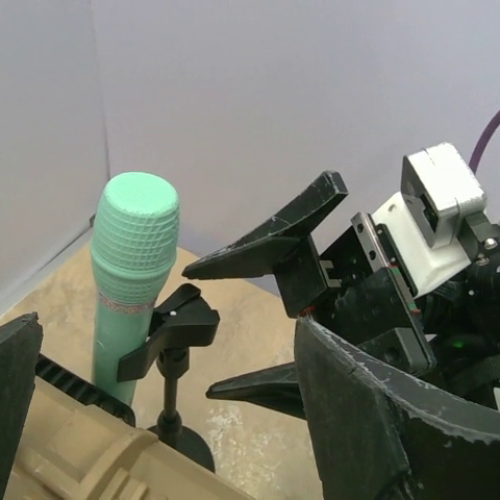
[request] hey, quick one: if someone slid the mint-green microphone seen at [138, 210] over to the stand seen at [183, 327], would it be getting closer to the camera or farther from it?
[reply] farther
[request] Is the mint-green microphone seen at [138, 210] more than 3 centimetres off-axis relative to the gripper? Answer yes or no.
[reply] No
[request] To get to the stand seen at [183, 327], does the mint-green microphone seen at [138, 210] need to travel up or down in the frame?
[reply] down
